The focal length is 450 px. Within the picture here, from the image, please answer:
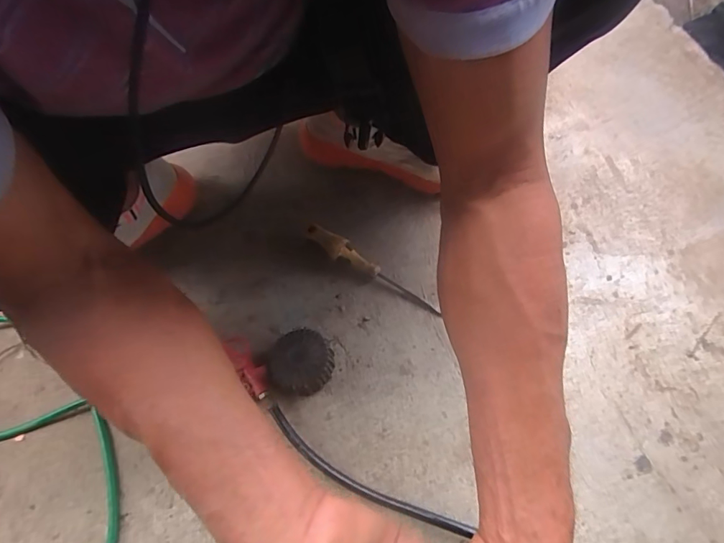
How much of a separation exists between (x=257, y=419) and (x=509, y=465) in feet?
0.56

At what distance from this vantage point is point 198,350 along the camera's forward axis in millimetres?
320

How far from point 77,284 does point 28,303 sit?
2.9 centimetres

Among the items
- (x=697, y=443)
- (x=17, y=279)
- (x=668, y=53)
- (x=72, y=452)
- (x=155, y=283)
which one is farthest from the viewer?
(x=668, y=53)

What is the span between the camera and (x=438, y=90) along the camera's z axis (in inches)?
11.19

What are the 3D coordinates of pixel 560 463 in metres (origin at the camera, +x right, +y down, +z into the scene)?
(0.123, 0.119, 0.272)

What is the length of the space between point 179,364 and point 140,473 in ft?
0.88

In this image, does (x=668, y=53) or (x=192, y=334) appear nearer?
(x=192, y=334)

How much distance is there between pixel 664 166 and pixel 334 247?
1.584 ft

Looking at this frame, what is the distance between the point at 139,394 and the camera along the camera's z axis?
296 mm

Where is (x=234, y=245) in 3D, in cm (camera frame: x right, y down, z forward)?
(-17.9, -3.7, 63.4)

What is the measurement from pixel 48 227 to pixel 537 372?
0.33 m

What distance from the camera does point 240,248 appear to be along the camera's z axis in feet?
2.07

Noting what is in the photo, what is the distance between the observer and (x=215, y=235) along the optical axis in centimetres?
63.9

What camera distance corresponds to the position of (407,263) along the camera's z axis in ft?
1.92

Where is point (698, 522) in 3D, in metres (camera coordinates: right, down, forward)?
(0.330, 0.246, 0.427)

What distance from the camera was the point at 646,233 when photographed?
0.57 meters

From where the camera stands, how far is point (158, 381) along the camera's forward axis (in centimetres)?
30.0

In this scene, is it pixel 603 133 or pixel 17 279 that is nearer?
pixel 17 279

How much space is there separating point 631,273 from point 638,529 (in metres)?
0.28

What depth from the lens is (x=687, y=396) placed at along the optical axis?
474 mm

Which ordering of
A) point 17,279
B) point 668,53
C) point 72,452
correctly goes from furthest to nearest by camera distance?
point 668,53 → point 72,452 → point 17,279

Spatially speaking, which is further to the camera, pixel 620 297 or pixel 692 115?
pixel 692 115
